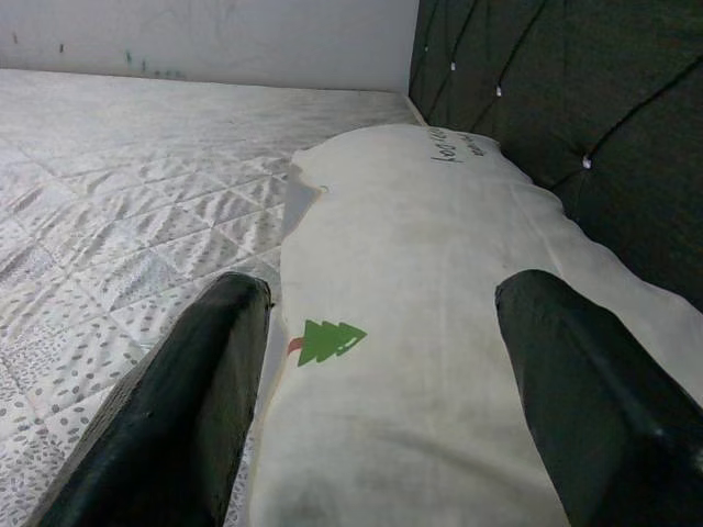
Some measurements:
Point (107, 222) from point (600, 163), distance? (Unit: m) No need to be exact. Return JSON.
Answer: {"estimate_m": 0.62}
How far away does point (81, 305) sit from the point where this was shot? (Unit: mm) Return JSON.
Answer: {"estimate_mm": 480}
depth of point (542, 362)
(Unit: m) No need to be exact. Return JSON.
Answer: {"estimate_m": 0.08}
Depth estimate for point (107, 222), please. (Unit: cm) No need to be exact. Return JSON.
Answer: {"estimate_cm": 62}
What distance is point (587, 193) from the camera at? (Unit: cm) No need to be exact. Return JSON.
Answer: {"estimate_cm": 47}
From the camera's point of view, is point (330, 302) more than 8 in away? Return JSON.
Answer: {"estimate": true}
